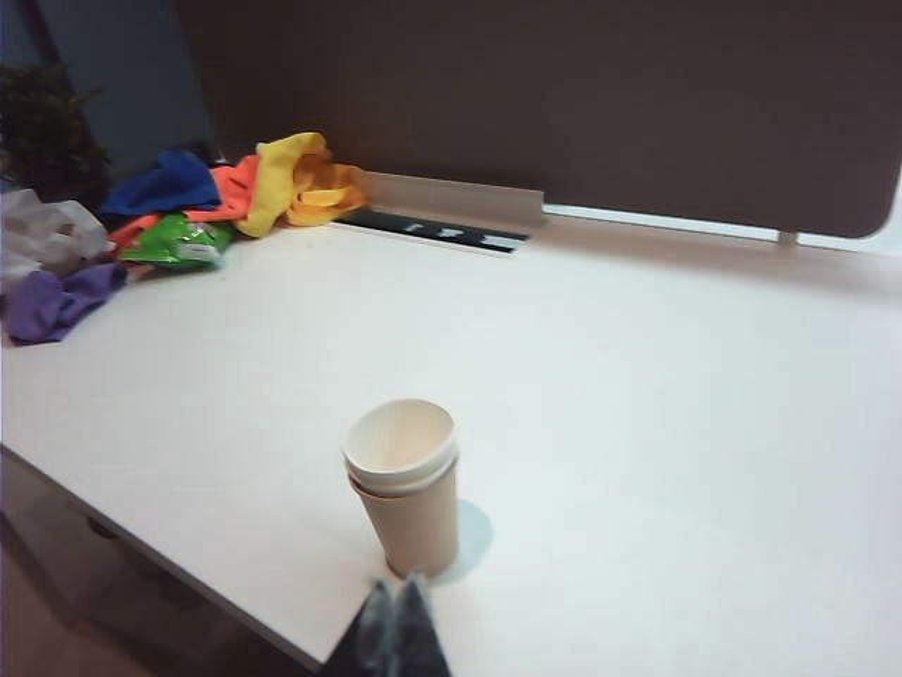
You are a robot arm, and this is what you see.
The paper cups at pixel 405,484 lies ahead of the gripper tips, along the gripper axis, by 22.8 cm.
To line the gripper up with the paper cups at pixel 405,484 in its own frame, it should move 2.9 cm left and 20.4 cm down.
